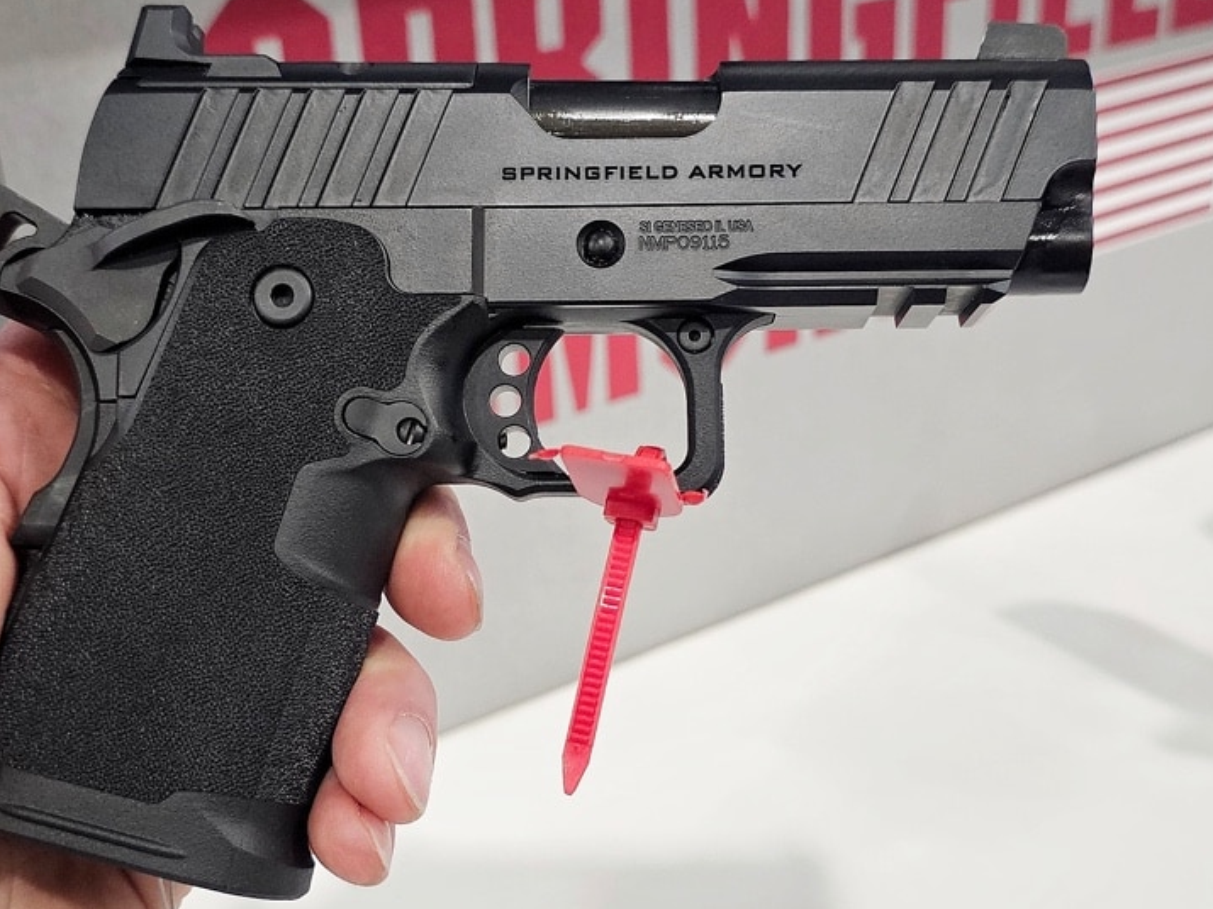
Question: nearer the camera? the spot at (323,12) or the black pistol at (419,358)
Answer: the black pistol at (419,358)

Question: Can you tell how far the pistol grip at (218,577) is from the camera (cm)?
Answer: 31.9 centimeters

Question: I want to know how far the black pistol at (419,358) is from the spot at (323,12). I need it in cm.
Answer: 15.7 centimeters

Question: For this image, is the spot at (273,708) less than 70 centimeters away from the camera? Reply YES or NO.
Answer: YES

Question: Depth of the spot at (637,146) from the viewer (cm)?
Answer: 32.8 centimeters

Question: Please report the distance between the lens and the spot at (63,784). I need it in cm.
Answer: 31.4 centimeters

Question: Straight-line distance, the spot at (273,708) to the pistol grip at (218,577) (cm)?
Answer: 2.4 centimeters

